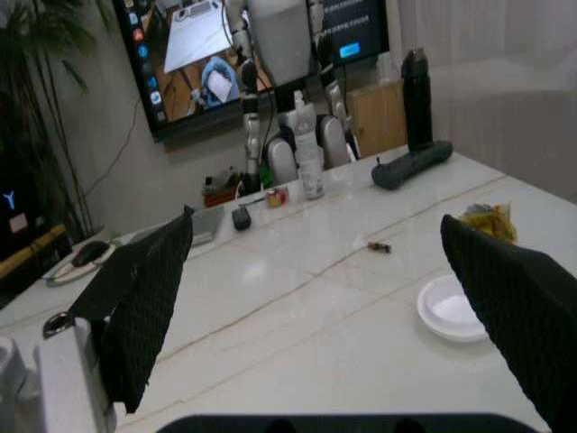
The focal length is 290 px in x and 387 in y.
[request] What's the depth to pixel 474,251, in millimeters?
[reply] 98
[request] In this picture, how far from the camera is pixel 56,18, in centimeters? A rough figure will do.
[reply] 211
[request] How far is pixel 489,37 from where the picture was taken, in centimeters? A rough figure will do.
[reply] 131
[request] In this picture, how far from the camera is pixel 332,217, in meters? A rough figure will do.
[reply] 0.68
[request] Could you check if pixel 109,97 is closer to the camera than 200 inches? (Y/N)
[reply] Y
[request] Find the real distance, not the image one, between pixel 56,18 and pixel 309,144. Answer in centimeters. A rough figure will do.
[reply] 240
